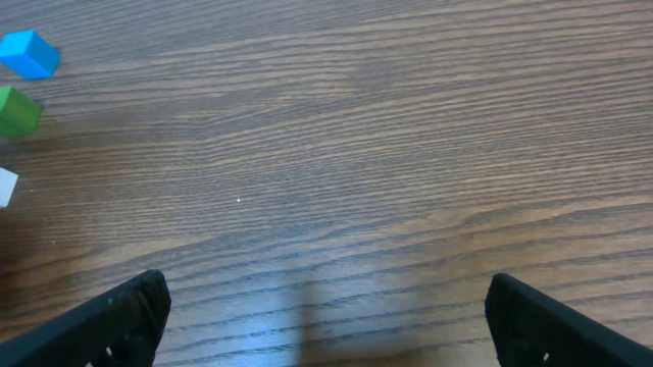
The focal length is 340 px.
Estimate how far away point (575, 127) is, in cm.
20.4
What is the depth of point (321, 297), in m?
0.183
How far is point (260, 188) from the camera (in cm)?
21.5
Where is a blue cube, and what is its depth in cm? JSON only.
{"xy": [28, 55], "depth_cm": 27.3}
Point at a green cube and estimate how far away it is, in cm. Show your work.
Pixel: (18, 108)
Endpoints: (20, 93), (20, 135)
Size in the image = 135 - 93 = 42 px
Physical size: about 3.2 cm
Distance = focal length * physical size / size in the image = 340 * 3.2 / 42 = 25.9 cm
